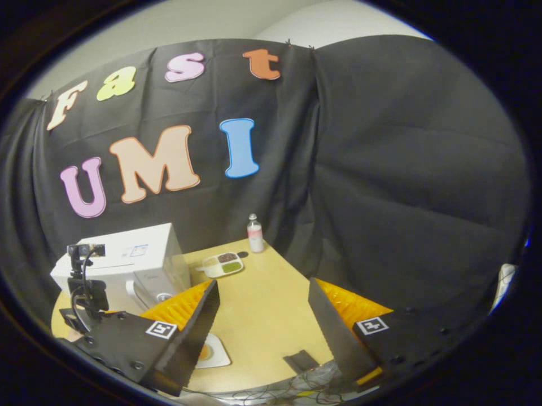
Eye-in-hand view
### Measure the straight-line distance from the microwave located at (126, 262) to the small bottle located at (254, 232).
About 50.1 centimeters apart.

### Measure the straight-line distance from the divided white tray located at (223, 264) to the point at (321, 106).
About 96.5 centimeters apart.

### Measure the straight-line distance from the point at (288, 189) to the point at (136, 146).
About 76.1 centimeters apart.

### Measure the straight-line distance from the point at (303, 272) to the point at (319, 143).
About 85.7 centimeters apart.

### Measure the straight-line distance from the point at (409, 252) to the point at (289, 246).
About 67.5 centimeters apart.

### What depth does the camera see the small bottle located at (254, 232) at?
I'd estimate 71.5 centimeters.

